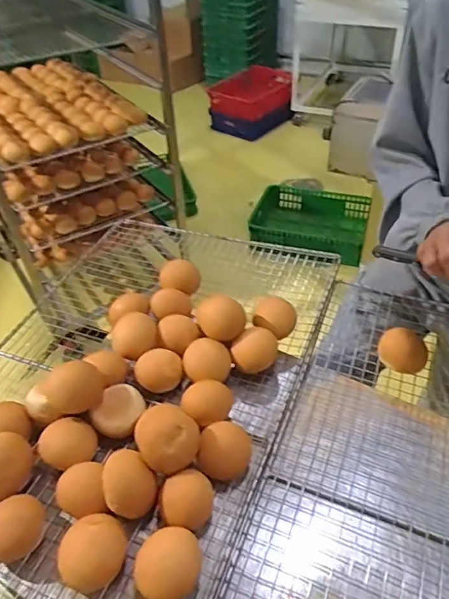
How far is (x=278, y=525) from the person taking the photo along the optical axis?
0.639 metres

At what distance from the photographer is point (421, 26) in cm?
75.6

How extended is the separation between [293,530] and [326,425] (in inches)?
6.59

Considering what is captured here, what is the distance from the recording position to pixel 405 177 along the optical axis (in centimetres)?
83.5

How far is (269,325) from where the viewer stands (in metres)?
0.844

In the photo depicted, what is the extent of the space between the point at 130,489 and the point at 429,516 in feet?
1.280

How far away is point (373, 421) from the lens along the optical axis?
74.8 centimetres

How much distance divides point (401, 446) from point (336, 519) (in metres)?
0.155

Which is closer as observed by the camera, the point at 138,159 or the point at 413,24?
the point at 413,24

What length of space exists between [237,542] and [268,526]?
4.4 centimetres

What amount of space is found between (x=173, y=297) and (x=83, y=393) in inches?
10.36

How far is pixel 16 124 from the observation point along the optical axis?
1.499m

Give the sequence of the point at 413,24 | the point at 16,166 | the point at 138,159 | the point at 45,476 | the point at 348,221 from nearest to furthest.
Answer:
the point at 45,476 → the point at 413,24 → the point at 16,166 → the point at 138,159 → the point at 348,221

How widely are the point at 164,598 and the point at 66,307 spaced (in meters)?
1.191

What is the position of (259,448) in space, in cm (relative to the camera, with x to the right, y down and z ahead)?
(5.1, 21.6, 71.5)

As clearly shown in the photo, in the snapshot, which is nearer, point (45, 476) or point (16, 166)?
point (45, 476)

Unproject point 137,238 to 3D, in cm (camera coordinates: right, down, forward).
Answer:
(-34.1, -23.9, 193.9)

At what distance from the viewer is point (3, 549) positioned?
62.1cm

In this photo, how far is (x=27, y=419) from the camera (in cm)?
75.6

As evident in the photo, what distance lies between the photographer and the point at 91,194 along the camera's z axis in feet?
5.744

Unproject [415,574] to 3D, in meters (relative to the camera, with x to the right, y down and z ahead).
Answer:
(0.229, 0.331, 0.585)

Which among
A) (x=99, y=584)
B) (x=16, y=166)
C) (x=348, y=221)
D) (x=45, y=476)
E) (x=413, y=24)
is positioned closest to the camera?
(x=99, y=584)

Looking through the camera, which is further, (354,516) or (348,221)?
(348,221)
